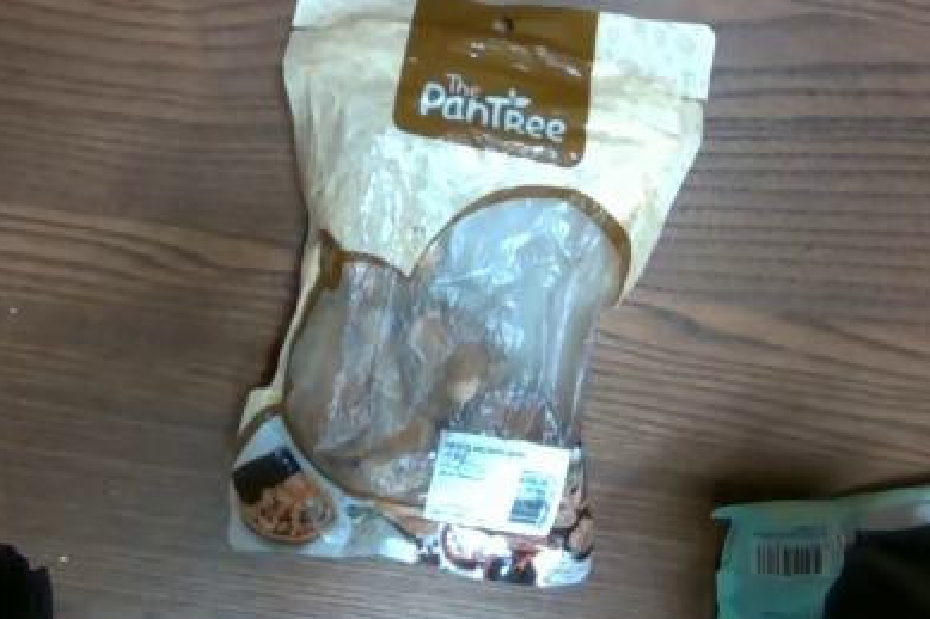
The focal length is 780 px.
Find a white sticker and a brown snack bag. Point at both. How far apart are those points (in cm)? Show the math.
White sticker: at (496, 483), depth ~ 29.0 cm
Brown snack bag: at (496, 120), depth ~ 27.9 cm
Gap in the image plane ~ 13.2 cm
Depth gap = 29.0 - 27.9 = 1.1 cm
Total distance = sqrt(gap in the image plane**2 + depth gap**2) = sqrt(13.2**2 + 1.1**2) = 13.2 cm
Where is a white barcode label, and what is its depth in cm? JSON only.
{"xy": [782, 555], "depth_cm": 31.0}
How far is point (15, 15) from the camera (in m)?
0.297
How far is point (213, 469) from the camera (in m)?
0.322
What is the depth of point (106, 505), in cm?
32.2
